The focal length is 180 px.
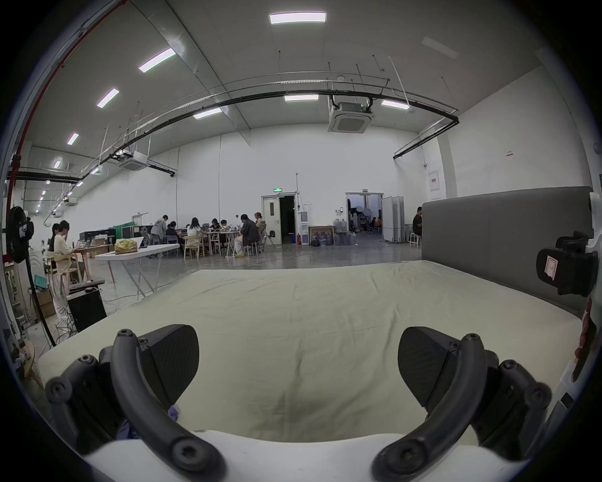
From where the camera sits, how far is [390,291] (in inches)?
30.85

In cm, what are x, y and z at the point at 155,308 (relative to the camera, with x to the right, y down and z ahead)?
(-68.5, 31.3, 62.0)

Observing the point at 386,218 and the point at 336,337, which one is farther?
the point at 386,218

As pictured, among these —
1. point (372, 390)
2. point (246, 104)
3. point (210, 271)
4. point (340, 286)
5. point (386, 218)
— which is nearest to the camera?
point (372, 390)

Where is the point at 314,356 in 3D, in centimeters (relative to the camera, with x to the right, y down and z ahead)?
(3.5, 30.1, 40.5)

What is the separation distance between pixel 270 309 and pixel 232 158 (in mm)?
7994

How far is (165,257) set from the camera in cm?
496.6

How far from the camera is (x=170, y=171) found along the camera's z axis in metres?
6.57

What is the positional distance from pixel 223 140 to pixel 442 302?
904.5 centimetres

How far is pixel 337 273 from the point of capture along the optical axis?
1.15m

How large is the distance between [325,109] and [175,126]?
621.6 centimetres

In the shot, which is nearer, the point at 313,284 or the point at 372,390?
the point at 372,390

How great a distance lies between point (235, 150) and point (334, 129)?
494.4 cm

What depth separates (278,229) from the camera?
24.345ft

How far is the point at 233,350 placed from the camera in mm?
427

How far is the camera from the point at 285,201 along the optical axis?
7.48 meters

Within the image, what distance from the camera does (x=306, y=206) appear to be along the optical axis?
285.85 inches

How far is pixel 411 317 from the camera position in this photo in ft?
1.73

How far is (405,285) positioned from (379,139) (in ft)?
27.64

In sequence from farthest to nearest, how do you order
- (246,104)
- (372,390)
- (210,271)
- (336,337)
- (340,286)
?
(246,104), (210,271), (340,286), (336,337), (372,390)

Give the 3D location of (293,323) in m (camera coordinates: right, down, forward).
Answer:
(-0.025, 0.285, 0.580)

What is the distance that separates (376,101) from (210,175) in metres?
7.55

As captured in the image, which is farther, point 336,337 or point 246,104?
point 246,104
